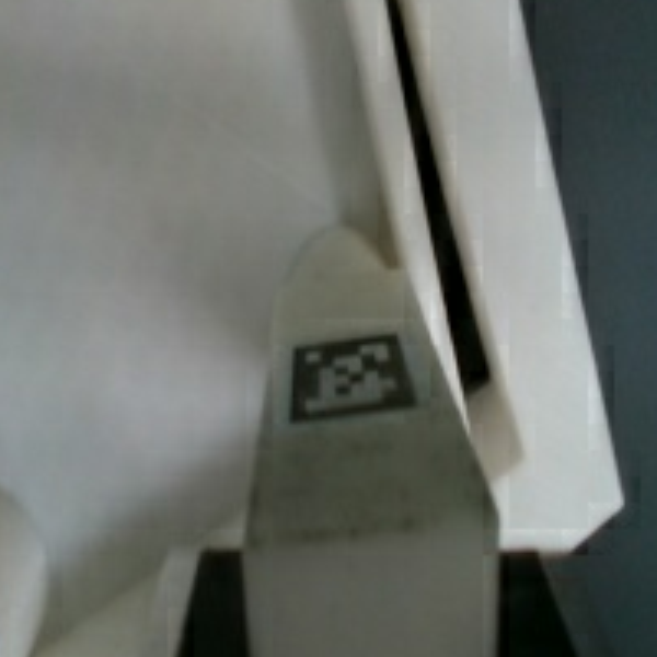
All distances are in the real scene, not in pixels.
Between pixel (77, 642) and pixel (280, 277), the distance is 8.8 cm.
Measured from the camera, pixel (477, 385) is 13.3 cm away.
The z-distance from the camera to pixel (103, 57) is 13.5 cm.
The estimated depth of pixel (280, 277) from the camera is 14.3 cm.
Pixel (67, 451) has a depth from the camera of 15.4 cm.
distance from pixel (31, 576) to pixel (67, 451) is roughly 2.2 cm
